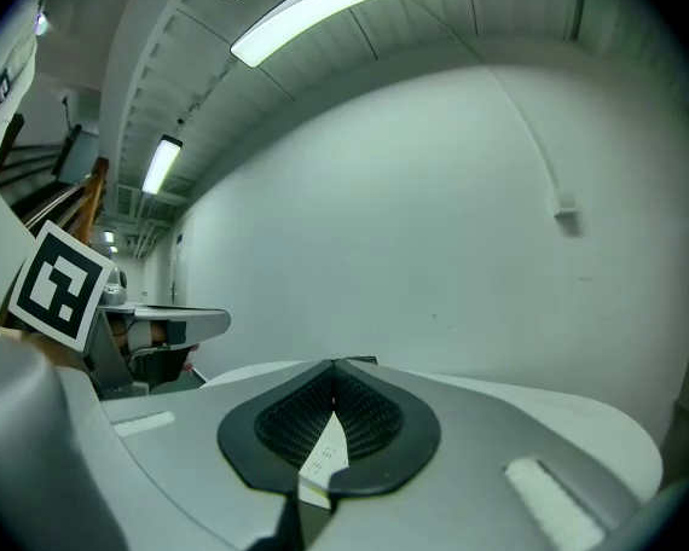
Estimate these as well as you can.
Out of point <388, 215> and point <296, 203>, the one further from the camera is point <296, 203>.
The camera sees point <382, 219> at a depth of 720 mm.
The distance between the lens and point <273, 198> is 1050 mm.
